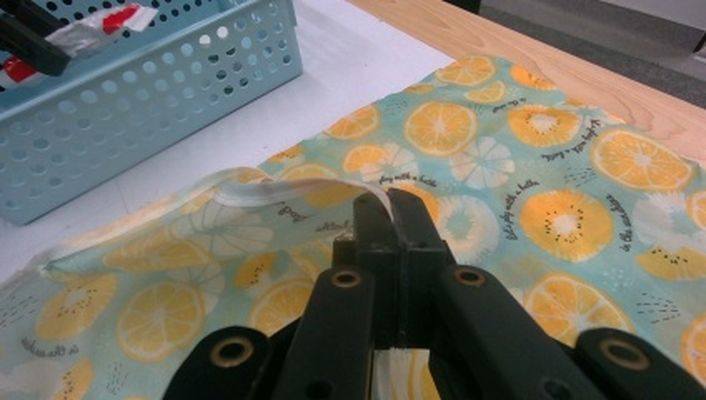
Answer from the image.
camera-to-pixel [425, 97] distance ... 28.7 centimetres
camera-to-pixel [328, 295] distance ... 6.8 centimetres
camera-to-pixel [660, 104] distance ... 29.0 centimetres
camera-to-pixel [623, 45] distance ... 130.0 centimetres
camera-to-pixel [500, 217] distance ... 22.1 centimetres
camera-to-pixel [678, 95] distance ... 112.8 centimetres
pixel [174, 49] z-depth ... 25.8 centimetres
